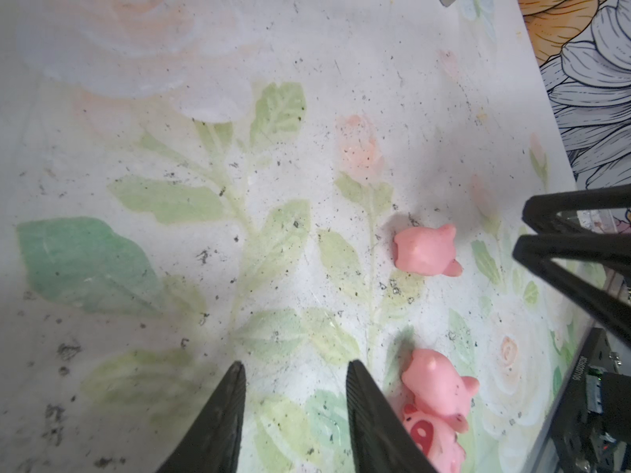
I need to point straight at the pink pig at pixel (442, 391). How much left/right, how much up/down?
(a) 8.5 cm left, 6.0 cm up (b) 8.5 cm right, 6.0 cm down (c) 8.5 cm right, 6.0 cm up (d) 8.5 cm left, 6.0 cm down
(b) 8.5 cm right, 6.0 cm down
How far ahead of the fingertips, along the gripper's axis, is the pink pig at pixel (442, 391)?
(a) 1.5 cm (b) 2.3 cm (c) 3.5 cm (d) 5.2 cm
(c) 3.5 cm
